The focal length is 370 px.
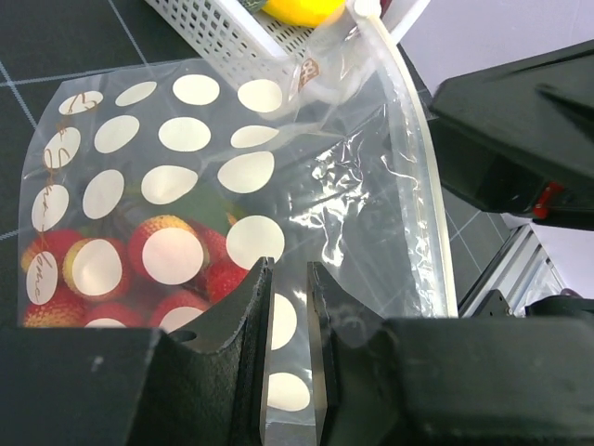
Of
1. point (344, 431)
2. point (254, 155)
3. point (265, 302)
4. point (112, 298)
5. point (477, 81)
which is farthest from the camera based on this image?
point (254, 155)

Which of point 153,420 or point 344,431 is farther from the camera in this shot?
point 344,431

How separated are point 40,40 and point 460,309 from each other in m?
0.52

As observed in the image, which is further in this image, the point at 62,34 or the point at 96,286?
the point at 62,34

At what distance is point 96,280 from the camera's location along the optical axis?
0.659 ft

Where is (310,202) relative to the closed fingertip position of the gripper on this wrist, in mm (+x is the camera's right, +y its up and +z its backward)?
(11, 32, -76)

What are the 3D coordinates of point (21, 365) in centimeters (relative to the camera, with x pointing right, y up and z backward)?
(-2.5, -1.2, -3.2)

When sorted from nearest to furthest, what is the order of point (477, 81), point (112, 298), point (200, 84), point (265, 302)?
point (265, 302), point (477, 81), point (112, 298), point (200, 84)

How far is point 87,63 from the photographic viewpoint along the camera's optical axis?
0.994ft

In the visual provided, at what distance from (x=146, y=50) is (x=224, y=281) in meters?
0.26

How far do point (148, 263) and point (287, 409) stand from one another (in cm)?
10.7

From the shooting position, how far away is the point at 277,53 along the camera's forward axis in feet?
0.92

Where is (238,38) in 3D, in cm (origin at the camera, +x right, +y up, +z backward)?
(-4.9, 15.5, -30.2)

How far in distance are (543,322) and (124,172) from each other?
23.0 centimetres

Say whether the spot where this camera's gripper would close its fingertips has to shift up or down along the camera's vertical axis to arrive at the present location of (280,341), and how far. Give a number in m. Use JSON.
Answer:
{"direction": "down", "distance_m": 0.043}

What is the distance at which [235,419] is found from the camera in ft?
0.22

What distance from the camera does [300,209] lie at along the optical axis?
0.22m

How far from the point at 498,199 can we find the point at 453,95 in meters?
0.07

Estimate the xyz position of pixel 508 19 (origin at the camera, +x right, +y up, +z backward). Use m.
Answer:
(0.316, 0.308, -0.542)

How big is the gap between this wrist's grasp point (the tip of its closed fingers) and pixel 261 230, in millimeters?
63

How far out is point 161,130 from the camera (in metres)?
0.23

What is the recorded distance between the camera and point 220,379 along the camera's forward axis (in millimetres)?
51

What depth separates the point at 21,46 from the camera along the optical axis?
279 millimetres

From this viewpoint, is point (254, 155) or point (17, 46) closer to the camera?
point (254, 155)

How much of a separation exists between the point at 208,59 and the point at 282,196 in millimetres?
217

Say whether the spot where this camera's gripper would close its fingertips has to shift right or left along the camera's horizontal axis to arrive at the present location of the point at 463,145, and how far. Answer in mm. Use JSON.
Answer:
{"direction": "right", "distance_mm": 82}

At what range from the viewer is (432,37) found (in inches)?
24.53
